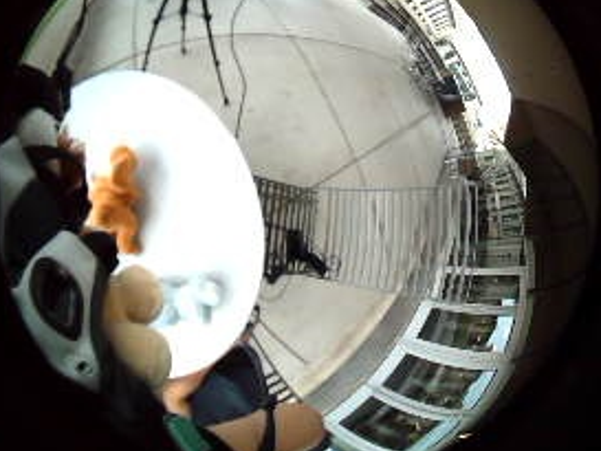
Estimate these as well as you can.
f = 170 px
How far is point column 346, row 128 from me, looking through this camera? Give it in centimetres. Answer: 153.7 centimetres
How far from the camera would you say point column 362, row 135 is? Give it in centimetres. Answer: 166.4 centimetres
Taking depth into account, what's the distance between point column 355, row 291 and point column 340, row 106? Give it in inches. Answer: 79.6 inches
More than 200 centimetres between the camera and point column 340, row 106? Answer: no
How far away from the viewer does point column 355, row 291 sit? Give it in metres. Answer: 1.759 metres
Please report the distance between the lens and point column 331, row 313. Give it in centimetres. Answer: 161.9 centimetres
